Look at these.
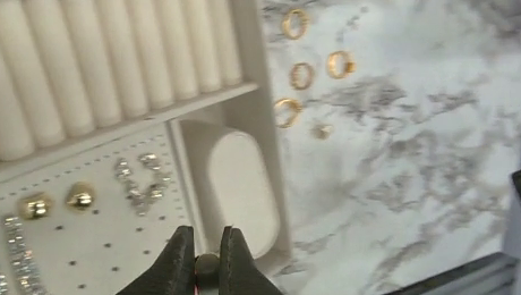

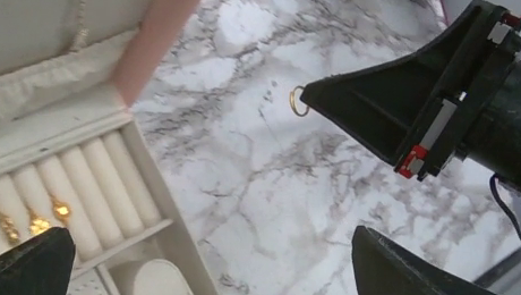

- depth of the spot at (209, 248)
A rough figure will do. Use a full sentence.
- The spot at (209, 248) has a depth from the camera of 380 millimeters.
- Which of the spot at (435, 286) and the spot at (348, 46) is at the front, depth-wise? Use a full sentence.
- Of the spot at (435, 286) and the spot at (348, 46), the camera is closer to the spot at (435, 286).
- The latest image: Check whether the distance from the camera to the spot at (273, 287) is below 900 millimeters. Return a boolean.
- true
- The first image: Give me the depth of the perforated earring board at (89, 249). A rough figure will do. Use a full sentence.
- The camera is separated from the perforated earring board at (89, 249) by 202 millimeters.
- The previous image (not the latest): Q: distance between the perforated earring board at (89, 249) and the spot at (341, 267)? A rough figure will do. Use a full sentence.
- The distance from the perforated earring board at (89, 249) to the spot at (341, 267) is 300 millimeters.
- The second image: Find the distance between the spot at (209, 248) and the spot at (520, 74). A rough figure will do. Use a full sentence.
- The spot at (209, 248) and the spot at (520, 74) sit about 241 millimeters from each other.
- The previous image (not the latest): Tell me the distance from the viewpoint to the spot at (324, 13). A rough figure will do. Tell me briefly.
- The depth of the spot at (324, 13) is 378 millimeters.
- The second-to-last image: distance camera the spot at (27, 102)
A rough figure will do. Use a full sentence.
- Measured from the camera, the spot at (27, 102) is 183 millimeters away.
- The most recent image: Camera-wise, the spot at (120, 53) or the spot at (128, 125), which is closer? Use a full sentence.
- Between the spot at (128, 125) and the spot at (120, 53), the nearer to the camera turns out to be the spot at (120, 53).
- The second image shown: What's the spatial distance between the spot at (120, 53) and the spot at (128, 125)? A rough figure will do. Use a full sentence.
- The spot at (120, 53) and the spot at (128, 125) sit about 50 millimeters from each other.
